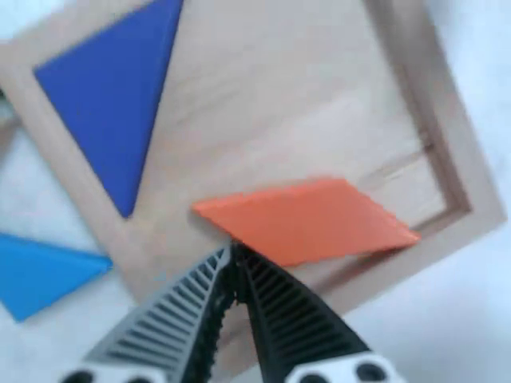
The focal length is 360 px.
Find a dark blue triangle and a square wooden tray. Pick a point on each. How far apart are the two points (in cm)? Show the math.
Dark blue triangle: pixel (119, 104), depth ≈ 10.6 cm
Square wooden tray: pixel (455, 171), depth ≈ 11.8 cm
Difference across the image ≈ 10.7 cm
Depth difference = 11.8 - 10.6 = 1.2 cm
Total distance = √(difference across the image² + depth difference²) = √(10.7² + 1.2²) = 10.8 cm
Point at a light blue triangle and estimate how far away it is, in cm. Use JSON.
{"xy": [41, 271], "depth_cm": 11.2}
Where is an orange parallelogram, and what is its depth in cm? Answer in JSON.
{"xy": [307, 219], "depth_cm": 11.7}
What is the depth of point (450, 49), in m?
0.116
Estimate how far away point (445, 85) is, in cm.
11.3
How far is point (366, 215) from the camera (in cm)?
11.7
